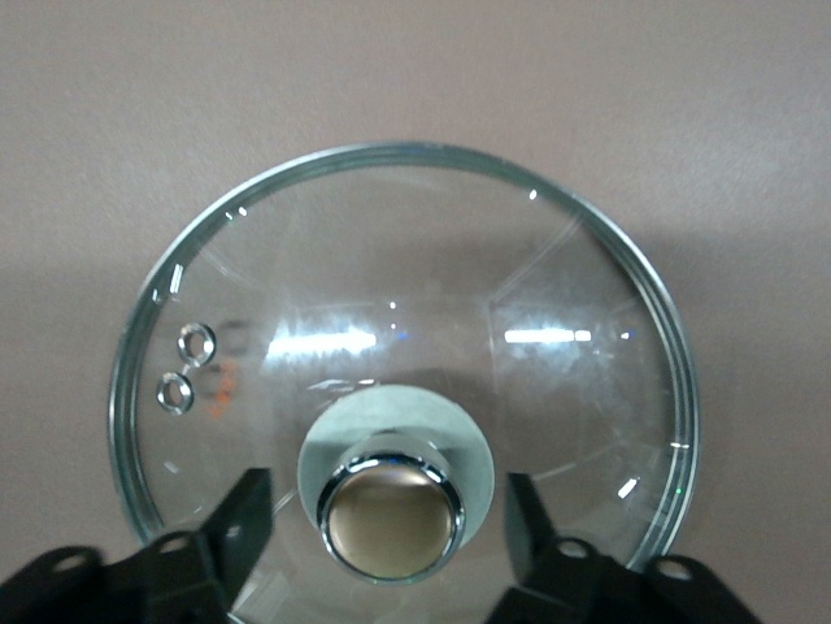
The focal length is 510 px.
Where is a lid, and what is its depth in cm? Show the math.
Position in the image: (387, 317)
Opposite edges: (112, 383), (694, 383)
Span in the image = 694 - 112 = 582 px
Actual span: about 24.1 cm
Distance = focal length * actual span / span in the image = 510 * 24.1 / 582 = 21.1 cm
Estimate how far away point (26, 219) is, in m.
0.199
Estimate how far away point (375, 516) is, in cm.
15.0
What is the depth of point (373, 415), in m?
0.172
